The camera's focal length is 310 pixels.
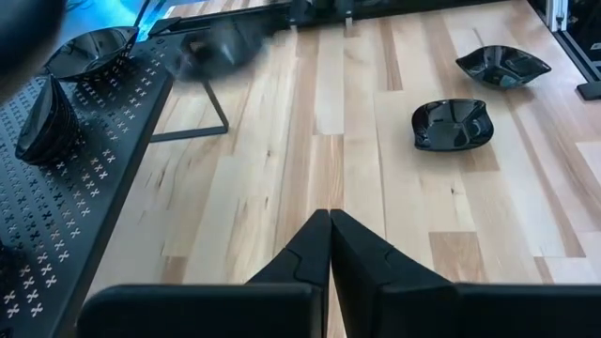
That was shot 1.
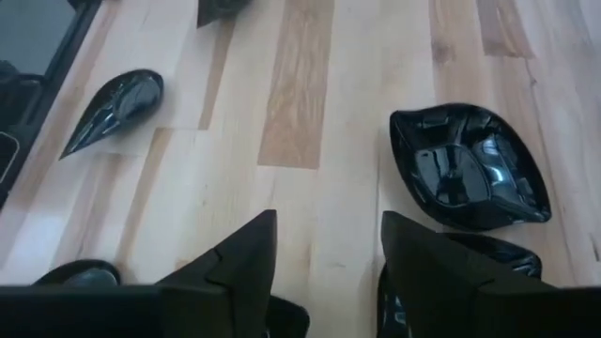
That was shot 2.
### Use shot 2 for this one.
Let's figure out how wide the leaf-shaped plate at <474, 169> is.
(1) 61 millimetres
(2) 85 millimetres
(2)

